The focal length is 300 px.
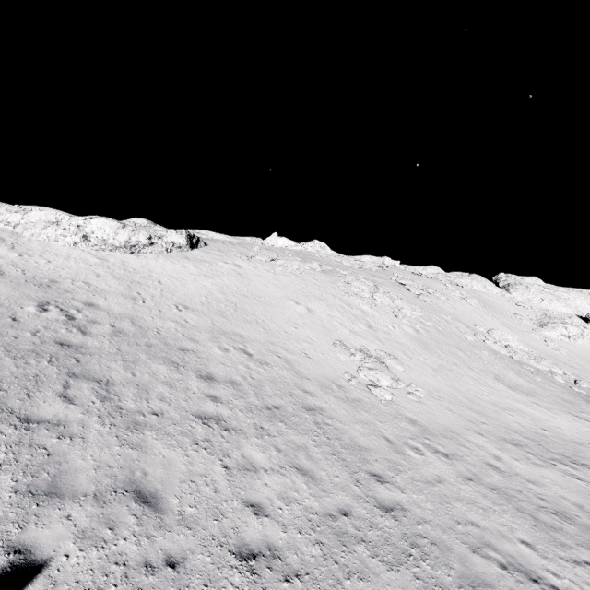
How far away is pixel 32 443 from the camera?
6.49 meters

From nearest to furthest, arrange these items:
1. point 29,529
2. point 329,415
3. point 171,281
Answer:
point 29,529 < point 329,415 < point 171,281

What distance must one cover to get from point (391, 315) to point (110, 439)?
2187cm

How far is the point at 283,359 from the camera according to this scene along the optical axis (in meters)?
14.6

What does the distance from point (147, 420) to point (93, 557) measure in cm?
358

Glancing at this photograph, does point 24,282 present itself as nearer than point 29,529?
No

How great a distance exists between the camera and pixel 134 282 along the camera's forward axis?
18.6m

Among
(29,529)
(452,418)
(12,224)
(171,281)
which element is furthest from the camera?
(12,224)

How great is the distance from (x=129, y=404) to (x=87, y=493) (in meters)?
3.03

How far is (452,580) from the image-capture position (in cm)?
649

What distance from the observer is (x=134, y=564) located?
501 cm

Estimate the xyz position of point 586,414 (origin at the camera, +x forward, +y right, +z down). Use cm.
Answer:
(1947, 1926, 788)

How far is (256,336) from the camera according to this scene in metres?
16.2

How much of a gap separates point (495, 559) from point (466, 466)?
378cm

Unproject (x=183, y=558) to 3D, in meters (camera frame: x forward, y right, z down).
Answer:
(5.36, -2.02, 4.78)

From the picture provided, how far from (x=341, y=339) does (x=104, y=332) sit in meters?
12.8

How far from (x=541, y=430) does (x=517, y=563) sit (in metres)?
11.0

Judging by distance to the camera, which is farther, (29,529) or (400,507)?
(400,507)

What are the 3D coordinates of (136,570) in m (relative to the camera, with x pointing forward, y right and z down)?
(4.95, -2.65, 4.62)

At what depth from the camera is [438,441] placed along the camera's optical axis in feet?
39.2

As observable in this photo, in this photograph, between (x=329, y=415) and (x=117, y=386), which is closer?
(x=117, y=386)

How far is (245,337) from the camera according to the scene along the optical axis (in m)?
15.6

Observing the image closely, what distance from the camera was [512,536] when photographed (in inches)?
322
